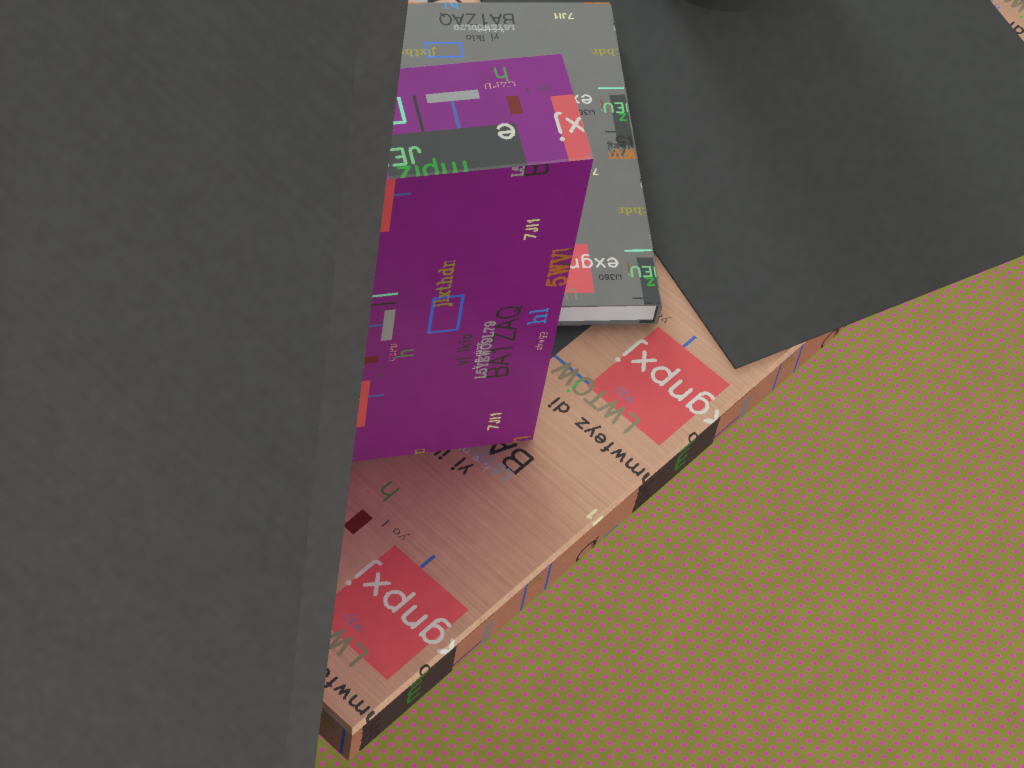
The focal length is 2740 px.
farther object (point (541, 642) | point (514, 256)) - point (541, 642)
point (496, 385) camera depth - 1.27 meters
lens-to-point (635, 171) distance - 1.39 meters
